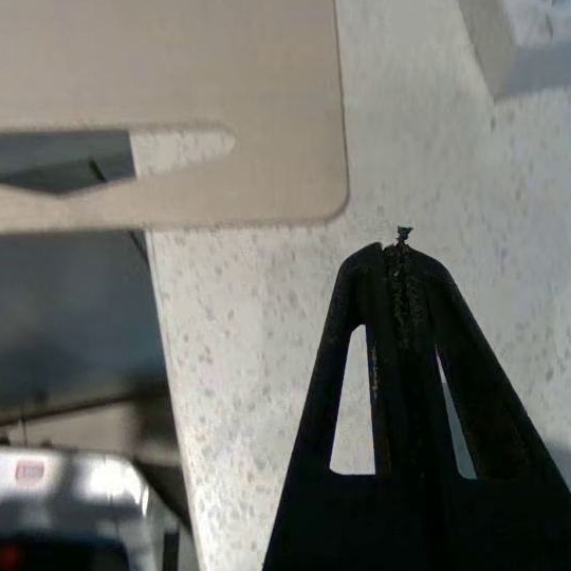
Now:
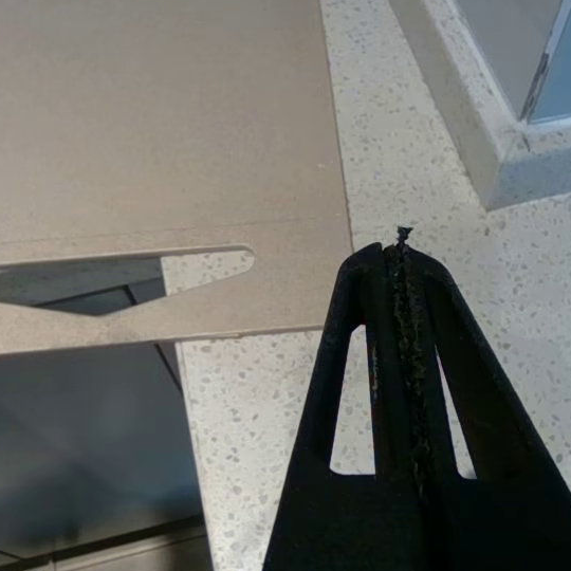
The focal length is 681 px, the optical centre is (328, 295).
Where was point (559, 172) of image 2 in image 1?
out of view
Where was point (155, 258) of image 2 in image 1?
[124, 134]
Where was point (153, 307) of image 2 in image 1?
[121, 191]
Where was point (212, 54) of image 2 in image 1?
out of view
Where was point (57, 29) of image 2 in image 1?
out of view
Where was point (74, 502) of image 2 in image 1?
[41, 372]
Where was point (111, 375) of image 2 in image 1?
[77, 252]
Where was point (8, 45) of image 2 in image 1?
out of view
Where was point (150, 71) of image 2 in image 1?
out of view
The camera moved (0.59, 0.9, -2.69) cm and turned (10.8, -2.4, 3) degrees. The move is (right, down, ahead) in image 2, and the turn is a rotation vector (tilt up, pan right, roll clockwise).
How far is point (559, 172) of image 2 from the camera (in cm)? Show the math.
Match in image 1: out of view, so can't triangulate
Estimated depth ≈ 34.1 cm
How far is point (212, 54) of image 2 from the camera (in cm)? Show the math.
Match in image 1: out of view, so can't triangulate
Estimated depth ≈ 40.1 cm
